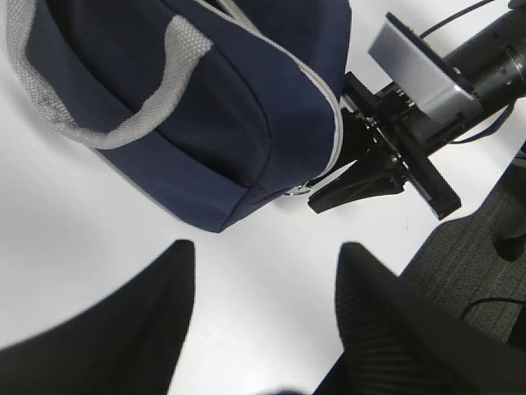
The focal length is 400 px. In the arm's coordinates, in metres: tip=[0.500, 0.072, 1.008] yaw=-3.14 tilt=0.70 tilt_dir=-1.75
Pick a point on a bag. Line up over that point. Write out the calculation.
Bag: at (209, 100)
Going straight down, the gripper lands at: (224, 306)
Offset right in the image ~ -0.021 m
Offset up in the image ~ 0.093 m
Image right, in the arm's axes = (cos(yaw), sin(yaw)) = (cos(-3.14), sin(-3.14)) = (-1.000, -0.002)
Image up, in the arm's axes = (-sin(yaw), cos(yaw)) = (0.002, -1.000)
Move = offset right * image right + offset up * image up = -0.021 * (-1.000, -0.002) + 0.093 * (0.002, -1.000) = (0.021, -0.093) m
Goal = tip + move = (0.500, 0.072) + (0.021, -0.093) = (0.521, -0.021) m
Length of the move = sqrt(0.021**2 + (-0.093)**2) = 0.095 m
Lined up already (within 0.02 m)? 0.095 >= 0.02, so no
